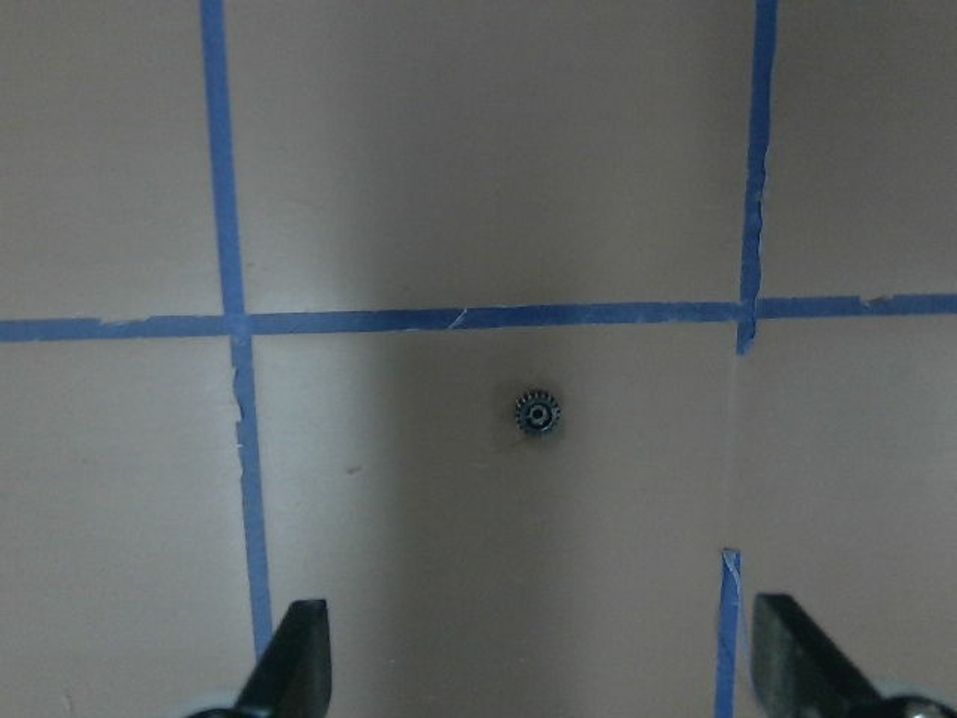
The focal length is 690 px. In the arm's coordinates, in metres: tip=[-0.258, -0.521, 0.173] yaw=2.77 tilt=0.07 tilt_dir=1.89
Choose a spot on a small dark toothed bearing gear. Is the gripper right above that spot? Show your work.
Small dark toothed bearing gear: pixel (536, 407)
Where the gripper would land: (494, 419)
Gap right in the image ≈ 0.019 m
Gap up in the image ≈ 0.006 m
Image right, in the arm's axes = (cos(yaw), sin(yaw)) = (cos(2.77), sin(2.77)) = (-0.932, 0.363)
Image up, in the arm's axes = (-sin(yaw), cos(yaw)) = (-0.363, -0.932)
Move = gap right * image right + gap up * image up = 0.019 * (-0.932, 0.363) + 0.006 * (-0.363, -0.932) = (-0.020, 0.001) m
Target = tip + move = (-0.258, -0.521) + (-0.020, 0.001) = (-0.278, -0.520) m
Length of the move = sqrt((-0.020)^2 + 0.001^2) = 0.02002 m
Lined up (within 0.02 m)? 0.02002 >= 0.02, so no
